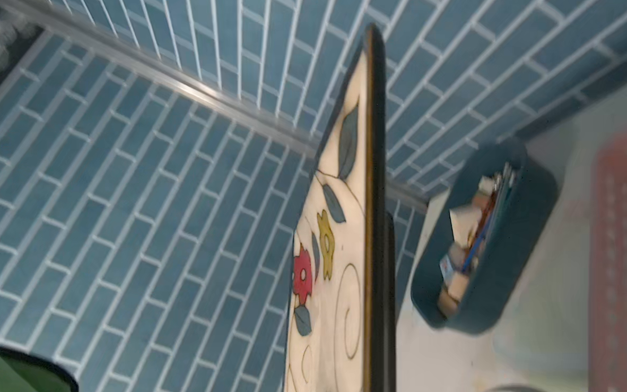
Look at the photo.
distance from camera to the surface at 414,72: 52 cm
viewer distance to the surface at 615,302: 22 cm
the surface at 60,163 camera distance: 72 cm
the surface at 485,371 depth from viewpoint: 40 cm
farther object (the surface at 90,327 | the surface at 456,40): the surface at 90,327
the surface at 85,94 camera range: 76 cm
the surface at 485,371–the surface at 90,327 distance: 64 cm
